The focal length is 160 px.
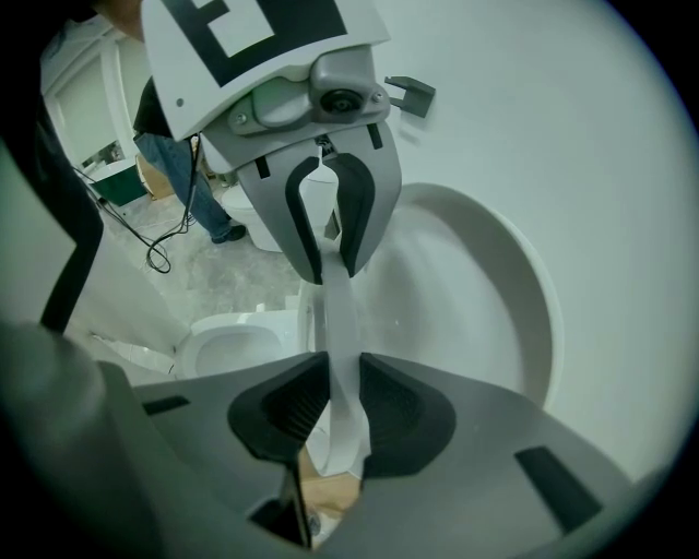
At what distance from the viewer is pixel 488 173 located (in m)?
0.227

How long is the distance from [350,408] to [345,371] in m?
0.028

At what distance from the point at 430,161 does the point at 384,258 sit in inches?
14.59

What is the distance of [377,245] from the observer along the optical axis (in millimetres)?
129

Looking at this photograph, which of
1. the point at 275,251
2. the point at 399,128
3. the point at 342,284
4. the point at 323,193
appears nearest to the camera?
the point at 342,284

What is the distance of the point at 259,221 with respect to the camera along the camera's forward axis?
0.924 m

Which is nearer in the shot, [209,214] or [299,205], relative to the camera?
[299,205]

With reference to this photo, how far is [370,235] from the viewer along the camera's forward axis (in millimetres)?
122

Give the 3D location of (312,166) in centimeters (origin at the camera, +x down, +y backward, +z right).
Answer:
(-6.5, -8.7, -2.1)

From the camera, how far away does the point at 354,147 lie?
0.274ft

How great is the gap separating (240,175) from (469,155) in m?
0.418

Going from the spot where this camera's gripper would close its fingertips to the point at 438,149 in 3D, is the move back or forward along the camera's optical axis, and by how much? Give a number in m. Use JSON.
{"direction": "forward", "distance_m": 0.227}

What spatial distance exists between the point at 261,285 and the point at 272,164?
1083 mm

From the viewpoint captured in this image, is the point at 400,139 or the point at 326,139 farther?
the point at 400,139

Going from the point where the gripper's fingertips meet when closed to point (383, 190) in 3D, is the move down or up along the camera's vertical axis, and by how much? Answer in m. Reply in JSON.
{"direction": "up", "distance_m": 0.110}

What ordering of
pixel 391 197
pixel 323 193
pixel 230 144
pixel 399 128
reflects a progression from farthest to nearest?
pixel 323 193
pixel 399 128
pixel 391 197
pixel 230 144

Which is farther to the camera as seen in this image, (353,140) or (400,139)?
(400,139)

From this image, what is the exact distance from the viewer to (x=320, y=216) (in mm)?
965

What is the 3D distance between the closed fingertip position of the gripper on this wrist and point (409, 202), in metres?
0.147

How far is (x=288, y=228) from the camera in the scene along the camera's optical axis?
0.103 metres

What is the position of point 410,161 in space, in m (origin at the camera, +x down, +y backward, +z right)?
(-0.368, -0.452, 0.201)

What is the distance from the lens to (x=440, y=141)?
31.9 cm

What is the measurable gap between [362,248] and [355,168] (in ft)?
0.190

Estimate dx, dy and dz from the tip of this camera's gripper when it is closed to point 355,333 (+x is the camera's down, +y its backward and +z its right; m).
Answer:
(-0.011, -0.007, 0.012)

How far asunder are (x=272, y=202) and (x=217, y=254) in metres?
1.360

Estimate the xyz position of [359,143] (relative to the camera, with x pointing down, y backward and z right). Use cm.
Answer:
(-7.8, -8.3, 0.7)

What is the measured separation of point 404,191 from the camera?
143 millimetres
